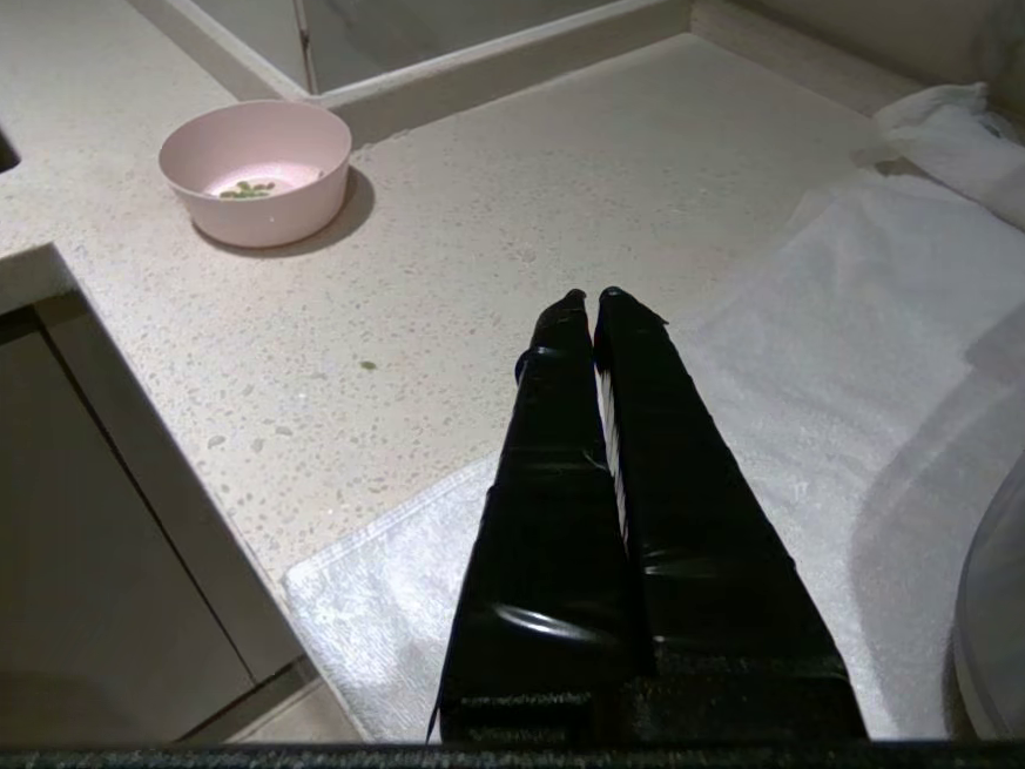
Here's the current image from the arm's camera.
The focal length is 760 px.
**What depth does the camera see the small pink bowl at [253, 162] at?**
21.3 in from the camera.

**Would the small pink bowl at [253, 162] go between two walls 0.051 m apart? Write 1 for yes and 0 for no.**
0

